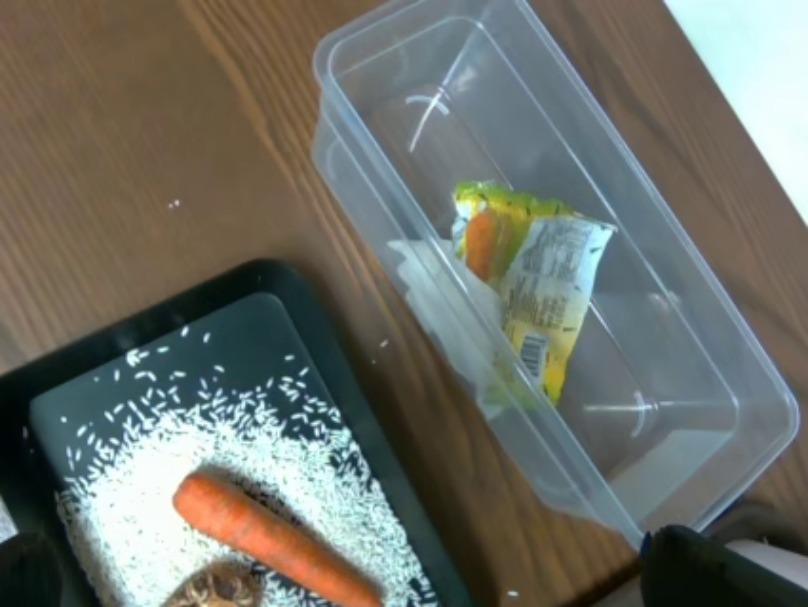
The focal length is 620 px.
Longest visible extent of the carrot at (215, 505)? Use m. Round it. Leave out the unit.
0.13
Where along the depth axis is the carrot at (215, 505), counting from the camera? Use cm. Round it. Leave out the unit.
33
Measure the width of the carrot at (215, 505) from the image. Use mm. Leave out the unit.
26
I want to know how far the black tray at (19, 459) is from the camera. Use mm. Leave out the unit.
335
